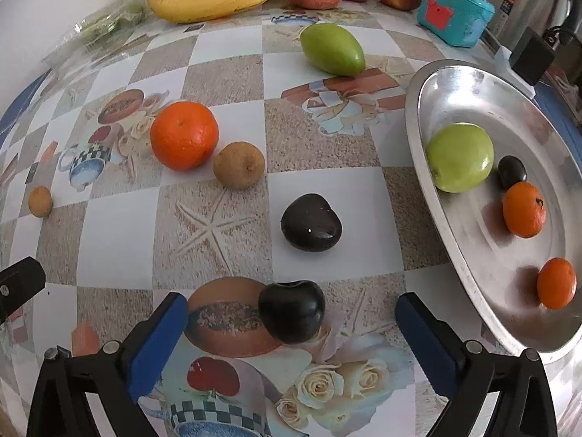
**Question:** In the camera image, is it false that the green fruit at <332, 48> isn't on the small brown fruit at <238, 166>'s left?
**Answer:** no

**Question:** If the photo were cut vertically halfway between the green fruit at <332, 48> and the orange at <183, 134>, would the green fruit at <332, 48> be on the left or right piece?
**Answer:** right

